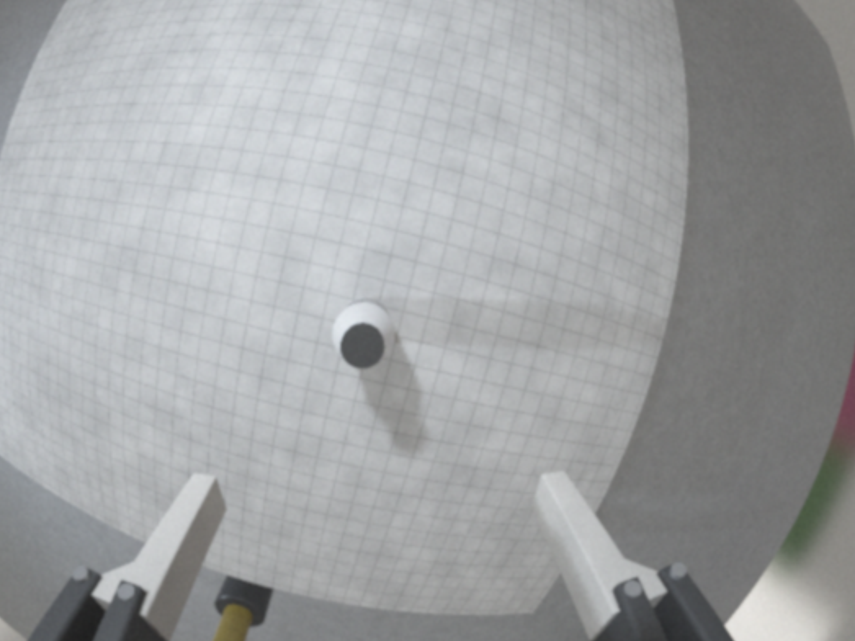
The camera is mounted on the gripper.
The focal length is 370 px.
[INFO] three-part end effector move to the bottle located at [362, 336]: 1.1 centimeters to the left, 0.2 centimeters up, 14.8 centimeters forward
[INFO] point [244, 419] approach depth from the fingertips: 28.3 centimeters
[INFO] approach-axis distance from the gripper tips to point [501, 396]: 29.3 centimeters
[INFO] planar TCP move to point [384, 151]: 0.8 centimeters to the right, 15.4 centimeters up
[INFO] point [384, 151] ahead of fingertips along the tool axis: 33.8 centimeters
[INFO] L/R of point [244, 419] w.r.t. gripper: left
